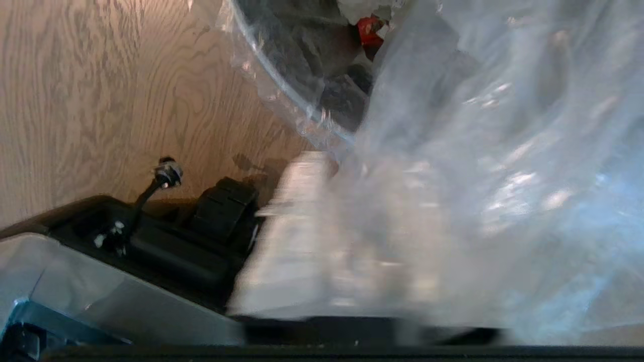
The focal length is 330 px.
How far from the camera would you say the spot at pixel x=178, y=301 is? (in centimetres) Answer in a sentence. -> The range from the camera to the spot at pixel x=178, y=301 is 28.5 cm.
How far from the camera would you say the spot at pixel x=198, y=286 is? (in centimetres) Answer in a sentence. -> The range from the camera to the spot at pixel x=198, y=286 is 30.3 cm.
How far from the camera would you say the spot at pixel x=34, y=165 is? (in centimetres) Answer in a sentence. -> The range from the camera to the spot at pixel x=34, y=165 is 58.1 cm.
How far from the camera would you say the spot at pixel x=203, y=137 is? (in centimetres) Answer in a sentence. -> The range from the camera to the spot at pixel x=203, y=137 is 50.1 cm.
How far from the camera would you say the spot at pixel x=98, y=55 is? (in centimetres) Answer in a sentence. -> The range from the camera to the spot at pixel x=98, y=55 is 47.7 cm.
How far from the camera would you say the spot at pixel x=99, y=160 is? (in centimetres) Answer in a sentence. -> The range from the camera to the spot at pixel x=99, y=160 is 55.2 cm.
